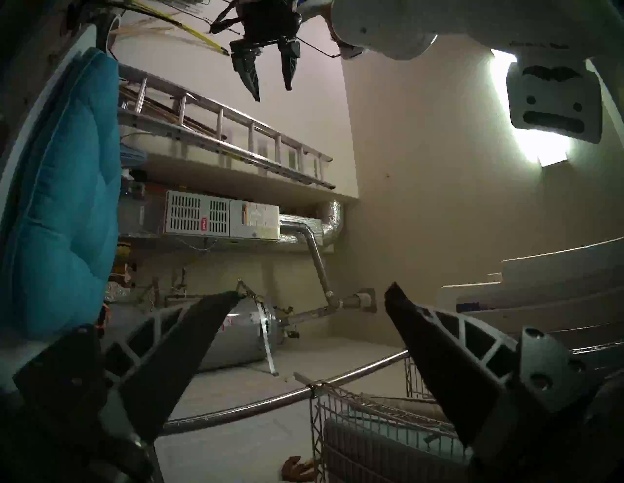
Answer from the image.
Range to the point at [346, 164], in cm? No need to be exact. -> Maybe 299 centimetres.
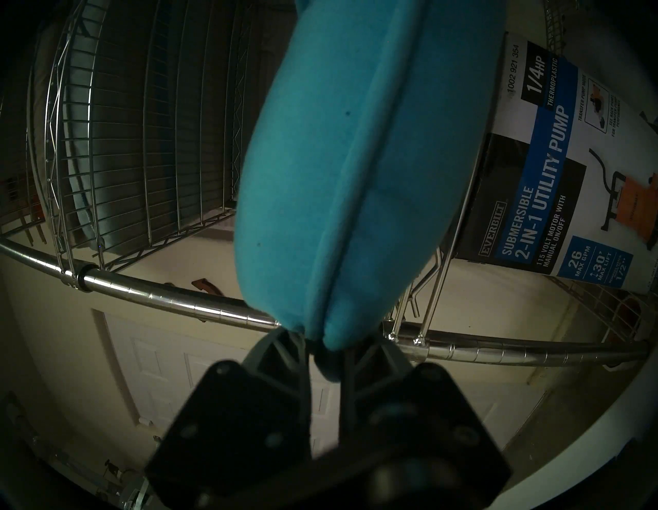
Range to the point at [109, 323], in cm? No need to be exact. -> Maybe 99 centimetres.
